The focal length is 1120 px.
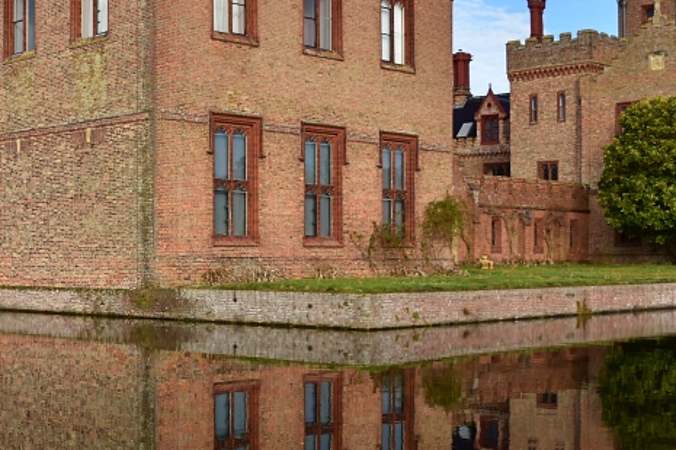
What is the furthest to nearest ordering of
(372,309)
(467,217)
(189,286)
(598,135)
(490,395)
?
(598,135) > (467,217) > (189,286) > (372,309) > (490,395)

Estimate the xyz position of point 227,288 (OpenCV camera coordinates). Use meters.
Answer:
(-2.02, 1.16, 20.44)

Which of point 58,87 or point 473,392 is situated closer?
point 473,392

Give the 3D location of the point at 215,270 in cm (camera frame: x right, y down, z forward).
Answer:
(-251, 94, 2294)

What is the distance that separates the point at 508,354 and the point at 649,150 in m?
25.9

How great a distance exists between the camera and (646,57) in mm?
43065

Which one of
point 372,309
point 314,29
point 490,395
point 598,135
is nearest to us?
point 490,395

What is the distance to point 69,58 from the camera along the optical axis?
24.4 metres

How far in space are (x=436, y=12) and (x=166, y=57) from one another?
9.58 meters

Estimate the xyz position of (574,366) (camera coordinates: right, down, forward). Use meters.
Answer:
(2.99, 1.82, 14.72)

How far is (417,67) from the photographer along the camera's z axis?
28.9 metres

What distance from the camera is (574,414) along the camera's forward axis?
10.7m

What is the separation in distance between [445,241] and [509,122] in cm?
2106

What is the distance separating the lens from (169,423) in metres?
9.63

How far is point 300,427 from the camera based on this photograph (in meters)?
9.63

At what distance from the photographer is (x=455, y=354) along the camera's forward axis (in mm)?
16055

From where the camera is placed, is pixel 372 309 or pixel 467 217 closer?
pixel 372 309

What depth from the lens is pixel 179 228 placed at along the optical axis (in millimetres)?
22350

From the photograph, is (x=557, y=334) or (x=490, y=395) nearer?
(x=490, y=395)

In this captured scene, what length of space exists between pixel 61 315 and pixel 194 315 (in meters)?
4.17

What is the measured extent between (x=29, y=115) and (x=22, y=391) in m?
15.1

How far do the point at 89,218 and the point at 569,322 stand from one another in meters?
10.0

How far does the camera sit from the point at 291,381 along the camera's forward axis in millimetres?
12595
